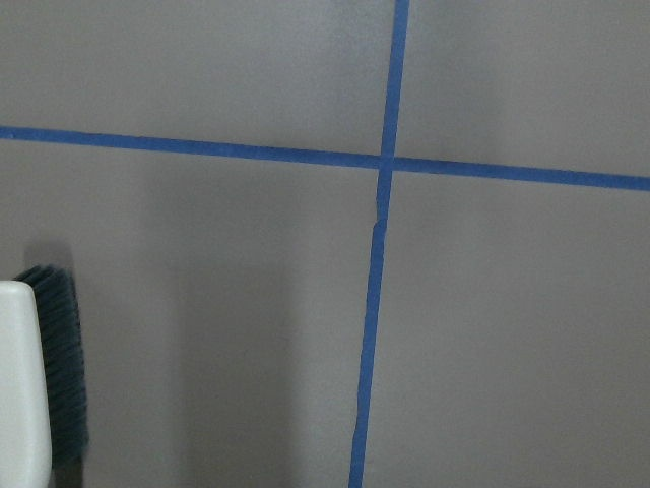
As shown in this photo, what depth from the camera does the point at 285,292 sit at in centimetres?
35.4

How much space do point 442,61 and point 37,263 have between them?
13.47 inches

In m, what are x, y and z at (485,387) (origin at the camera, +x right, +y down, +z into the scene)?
(0.119, 0.108, 0.350)

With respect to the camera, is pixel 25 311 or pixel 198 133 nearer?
pixel 25 311

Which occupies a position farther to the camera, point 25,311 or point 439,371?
point 439,371

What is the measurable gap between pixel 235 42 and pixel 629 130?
0.957 feet

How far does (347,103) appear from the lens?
0.344 metres

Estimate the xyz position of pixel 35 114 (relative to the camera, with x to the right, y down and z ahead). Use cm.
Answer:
(-22.2, -9.8, 35.7)

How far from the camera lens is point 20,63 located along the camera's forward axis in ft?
1.165

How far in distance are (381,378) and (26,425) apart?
0.246m

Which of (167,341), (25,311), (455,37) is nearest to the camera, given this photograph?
(25,311)

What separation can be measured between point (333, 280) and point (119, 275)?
0.165 m

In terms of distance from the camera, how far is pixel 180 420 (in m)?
0.364

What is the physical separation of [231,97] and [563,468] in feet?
1.219

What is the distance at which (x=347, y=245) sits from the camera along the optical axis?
35.0 cm

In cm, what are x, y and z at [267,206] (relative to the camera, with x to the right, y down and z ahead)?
(-4.4, -2.7, 35.1)

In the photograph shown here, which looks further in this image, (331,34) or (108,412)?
(108,412)

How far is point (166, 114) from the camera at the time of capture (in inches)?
13.84

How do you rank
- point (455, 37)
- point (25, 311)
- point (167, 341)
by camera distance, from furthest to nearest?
point (167, 341) → point (455, 37) → point (25, 311)

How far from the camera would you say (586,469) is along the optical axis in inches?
13.77

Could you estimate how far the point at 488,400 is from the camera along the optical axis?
1.150 ft

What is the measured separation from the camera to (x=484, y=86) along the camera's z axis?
0.338 m

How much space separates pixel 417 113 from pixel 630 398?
26.2 cm
